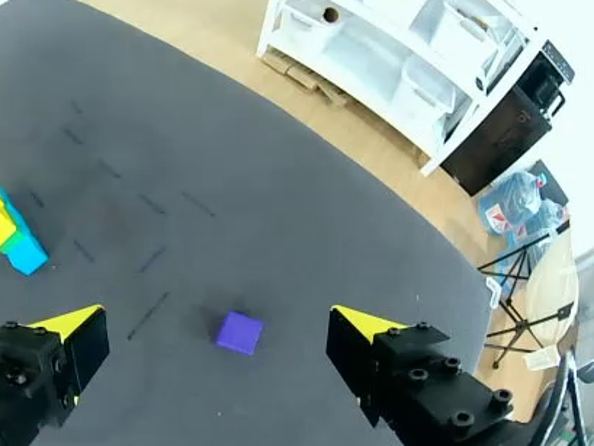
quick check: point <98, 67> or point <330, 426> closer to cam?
point <330, 426>
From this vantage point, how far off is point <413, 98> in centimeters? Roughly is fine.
130
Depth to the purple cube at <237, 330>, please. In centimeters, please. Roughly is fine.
24
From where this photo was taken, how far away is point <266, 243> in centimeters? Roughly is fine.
31
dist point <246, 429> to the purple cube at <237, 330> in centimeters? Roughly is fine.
10
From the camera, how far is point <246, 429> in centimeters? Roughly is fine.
23
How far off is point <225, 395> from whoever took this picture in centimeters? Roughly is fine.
24
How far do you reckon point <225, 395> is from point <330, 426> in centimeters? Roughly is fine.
11
